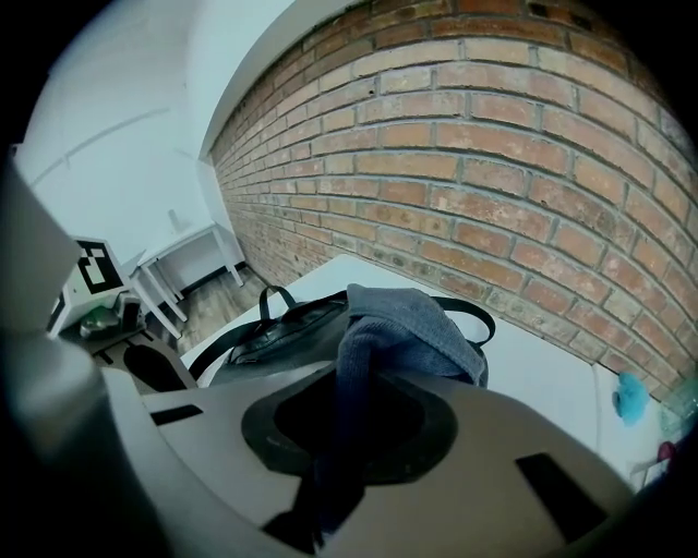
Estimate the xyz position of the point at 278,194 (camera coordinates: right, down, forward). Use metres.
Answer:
(-0.326, -0.387, 0.672)

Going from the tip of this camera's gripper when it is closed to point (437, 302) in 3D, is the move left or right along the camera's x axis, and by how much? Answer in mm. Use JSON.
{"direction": "right", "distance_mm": 204}

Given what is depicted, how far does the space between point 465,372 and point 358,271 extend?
391 mm

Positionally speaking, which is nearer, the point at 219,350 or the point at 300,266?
the point at 219,350

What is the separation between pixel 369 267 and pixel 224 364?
0.41 metres

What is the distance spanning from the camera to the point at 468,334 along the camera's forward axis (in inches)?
11.11

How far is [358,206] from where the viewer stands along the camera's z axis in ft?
1.42

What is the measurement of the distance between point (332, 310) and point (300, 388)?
232 mm

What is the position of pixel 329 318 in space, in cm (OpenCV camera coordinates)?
(-3.4, 6.9, 27.7)

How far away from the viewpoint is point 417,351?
0.330ft

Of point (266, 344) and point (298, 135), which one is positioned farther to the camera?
point (298, 135)

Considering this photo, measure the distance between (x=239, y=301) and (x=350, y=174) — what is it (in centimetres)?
168.6

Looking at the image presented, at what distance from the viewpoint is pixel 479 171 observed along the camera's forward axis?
8.37 inches

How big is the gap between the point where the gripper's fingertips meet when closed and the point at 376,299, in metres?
0.05

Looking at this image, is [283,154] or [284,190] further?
[284,190]

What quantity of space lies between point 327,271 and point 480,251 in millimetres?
385

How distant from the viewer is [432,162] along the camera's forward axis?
259mm

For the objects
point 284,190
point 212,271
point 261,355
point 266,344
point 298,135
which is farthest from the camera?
point 212,271

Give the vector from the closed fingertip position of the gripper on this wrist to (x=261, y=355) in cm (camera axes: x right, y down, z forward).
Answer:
(-12.8, 6.5, 11.4)

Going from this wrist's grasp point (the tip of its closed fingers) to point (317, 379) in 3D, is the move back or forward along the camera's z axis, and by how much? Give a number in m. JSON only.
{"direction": "back", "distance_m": 0.029}

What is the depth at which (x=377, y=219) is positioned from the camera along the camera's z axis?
411 millimetres

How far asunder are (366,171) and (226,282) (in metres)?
2.17

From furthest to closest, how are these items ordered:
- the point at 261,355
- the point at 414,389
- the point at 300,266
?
1. the point at 300,266
2. the point at 261,355
3. the point at 414,389

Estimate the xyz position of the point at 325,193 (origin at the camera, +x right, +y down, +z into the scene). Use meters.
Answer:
(-0.077, -0.272, 0.486)

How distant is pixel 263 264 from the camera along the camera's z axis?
4.571ft

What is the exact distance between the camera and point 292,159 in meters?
0.50

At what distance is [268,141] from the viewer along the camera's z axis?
1.745 feet
